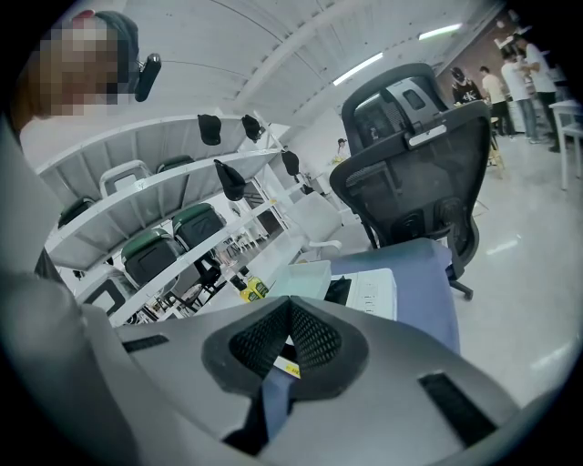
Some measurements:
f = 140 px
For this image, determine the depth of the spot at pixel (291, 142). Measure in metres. 4.46 m.
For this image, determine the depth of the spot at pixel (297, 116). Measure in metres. 3.22 m.
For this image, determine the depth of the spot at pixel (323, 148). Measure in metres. 4.20 m.
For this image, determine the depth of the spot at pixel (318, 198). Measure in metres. 1.33 m.
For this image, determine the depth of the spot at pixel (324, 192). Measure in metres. 4.69 m.
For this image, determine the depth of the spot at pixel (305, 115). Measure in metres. 3.35 m.
